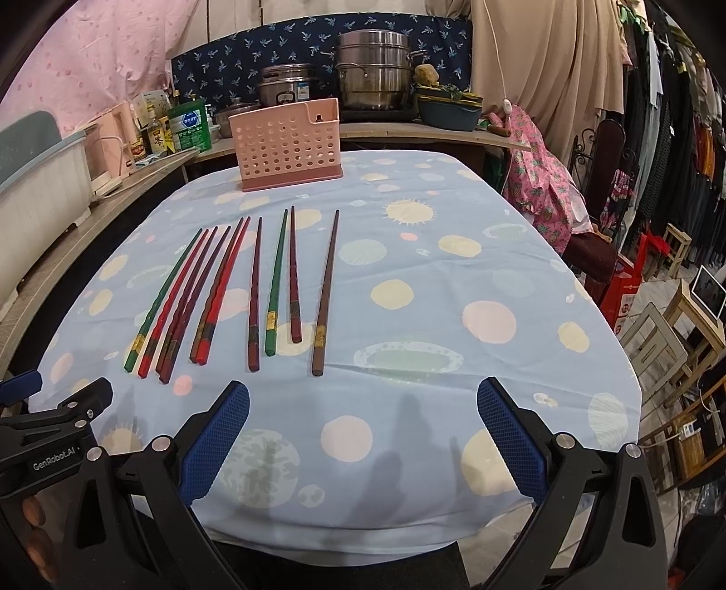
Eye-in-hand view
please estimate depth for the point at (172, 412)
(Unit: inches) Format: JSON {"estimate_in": 6.2}
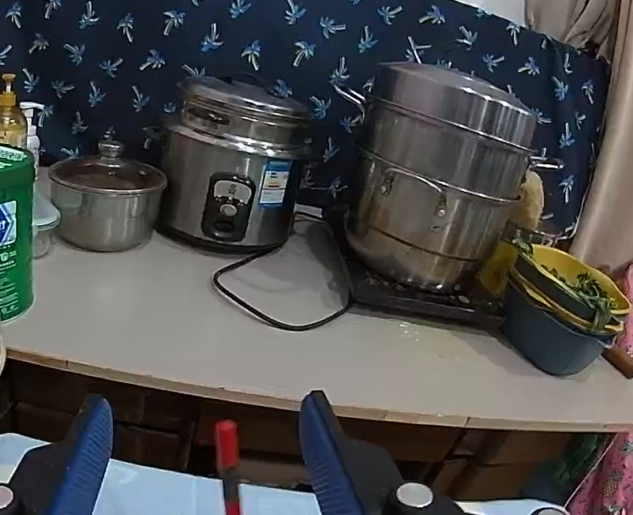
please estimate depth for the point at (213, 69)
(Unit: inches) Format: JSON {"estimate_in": 35.8}
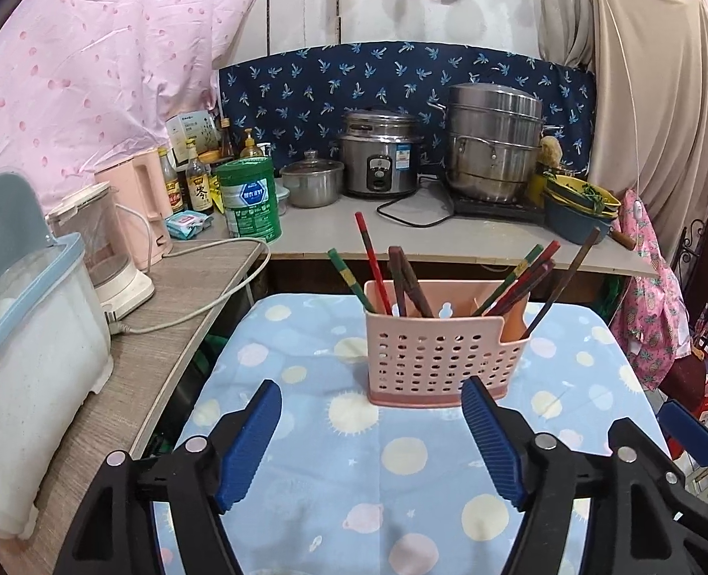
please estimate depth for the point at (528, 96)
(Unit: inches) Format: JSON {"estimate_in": 22.6}
